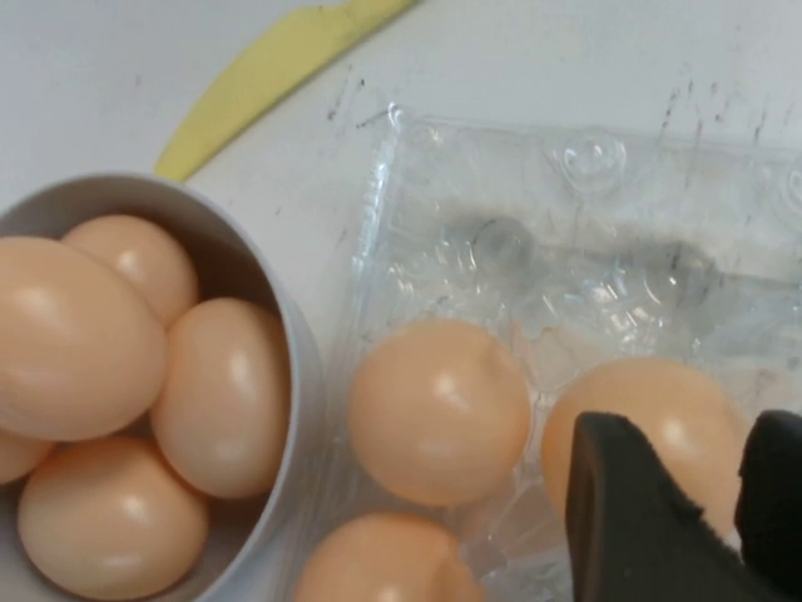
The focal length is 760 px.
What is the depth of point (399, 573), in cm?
17.0
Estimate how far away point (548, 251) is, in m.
0.205
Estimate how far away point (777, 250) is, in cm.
18.8
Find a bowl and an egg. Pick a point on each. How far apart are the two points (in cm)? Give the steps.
Bowl: pixel (232, 269), depth ≈ 21.5 cm
Egg: pixel (439, 404), depth ≈ 16.8 cm
Difference in the image plane ≈ 6.5 cm
Depth difference = 21.5 - 16.8 = 4.7 cm
Straight-line distance = sqrt(difference in the image plane^2 + depth difference^2) = sqrt(6.5^2 + 4.7^2) = 8.0 cm
